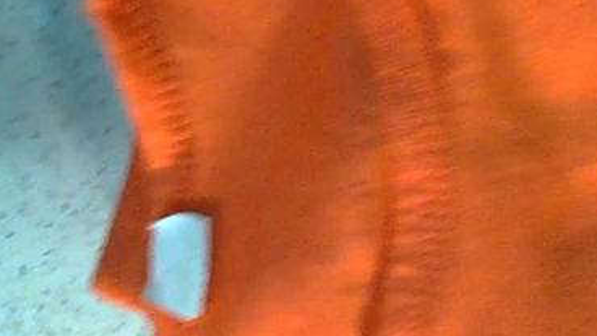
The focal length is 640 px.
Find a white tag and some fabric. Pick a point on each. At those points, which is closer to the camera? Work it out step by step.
White tag: pixel (179, 249), depth ~ 15.9 cm
Fabric: pixel (429, 70), depth ~ 13.7 cm
Compare the depths: 13.7 < 15.9
Closer to the camera: fabric
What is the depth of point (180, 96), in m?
0.152
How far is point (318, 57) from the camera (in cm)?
14.6
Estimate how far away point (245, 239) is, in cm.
15.5
